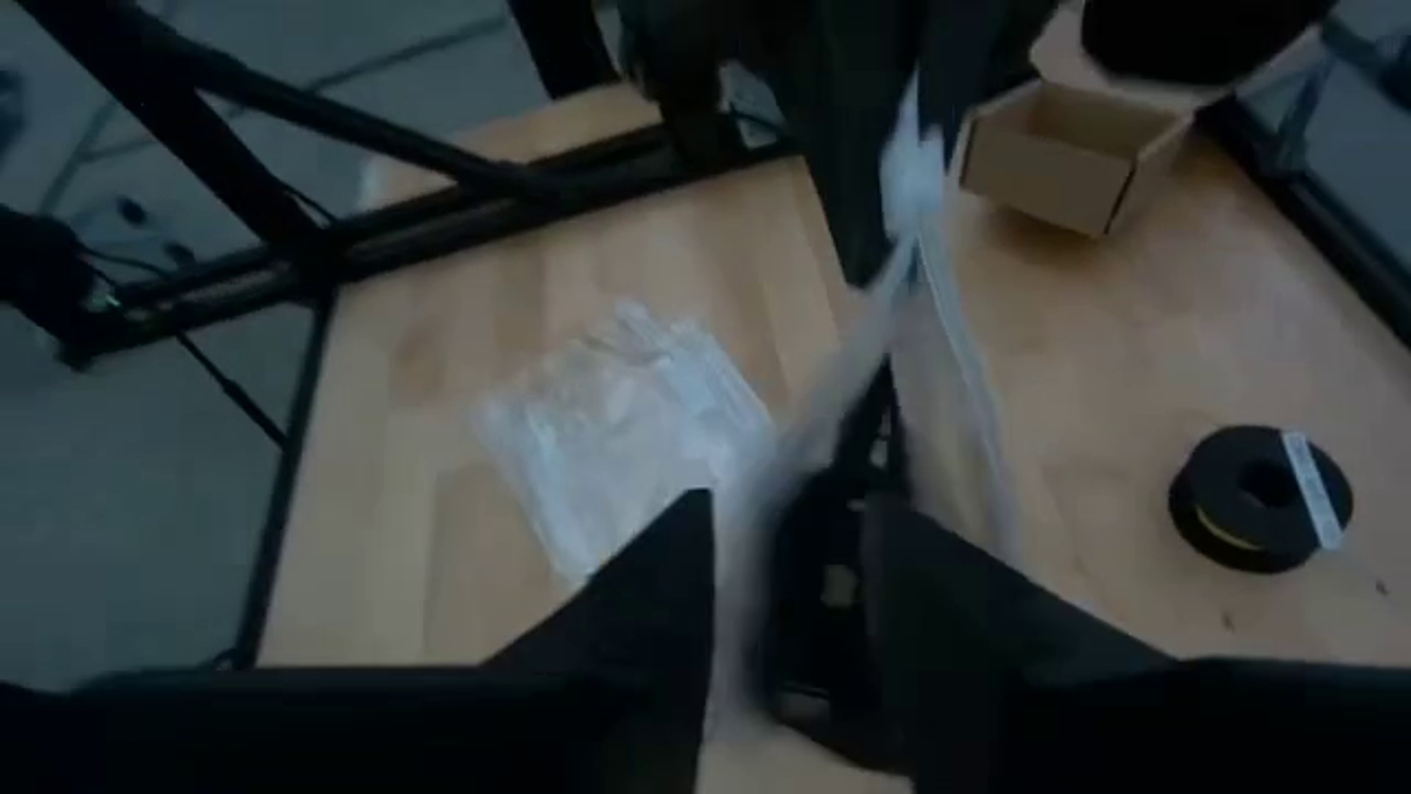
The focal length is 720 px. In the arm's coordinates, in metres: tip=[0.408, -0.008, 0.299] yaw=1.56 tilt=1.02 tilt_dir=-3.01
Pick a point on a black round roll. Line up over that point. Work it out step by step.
Black round roll: at (1237, 503)
Where the gripper would land: below the picture
Offset right in the picture ~ 0.191 m
Offset up in the picture ~ 0.116 m
Picture right, in the arm's axes = (cos(yaw), sin(yaw)) = (cos(1.56), sin(1.56)) = (0.011, 1.000)
Picture up, in the arm's axes = (-sin(yaw), cos(yaw)) = (-1.000, 0.011)
Move = offset right * picture right + offset up * picture up = 0.191 * (0.011, 1.000) + 0.116 * (-1.000, 0.011) = (-0.114, 0.192) m
Goal = tip + move = (0.408, -0.008) + (-0.114, 0.192) = (0.294, 0.184) m
Length of the move = sqrt((-0.114)**2 + 0.192**2) = 0.223 m
Lined up before the move (within 0.02 m)? 0.223 >= 0.02, so no
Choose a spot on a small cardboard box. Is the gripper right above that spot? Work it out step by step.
Small cardboard box: at (1070, 153)
Where the gripper would land: below the picture
Offset right in the picture ~ 0.165 m
Offset up in the picture ~ 0.329 m
Picture right, in the arm's axes = (cos(yaw), sin(yaw)) = (cos(1.56), sin(1.56)) = (0.011, 1.000)
Picture up, in the arm's axes = (-sin(yaw), cos(yaw)) = (-1.000, 0.011)
Move = offset right * picture right + offset up * picture up = 0.165 * (0.011, 1.000) + 0.329 * (-1.000, 0.011) = (-0.327, 0.169) m
Goal = tip + move = (0.408, -0.008) + (-0.327, 0.169) = (0.081, 0.161) m
Length of the move = sqrt((-0.327)**2 + 0.169**2) = 0.368 m
Lined up (within 0.02 m)? 0.368 >= 0.02, so no
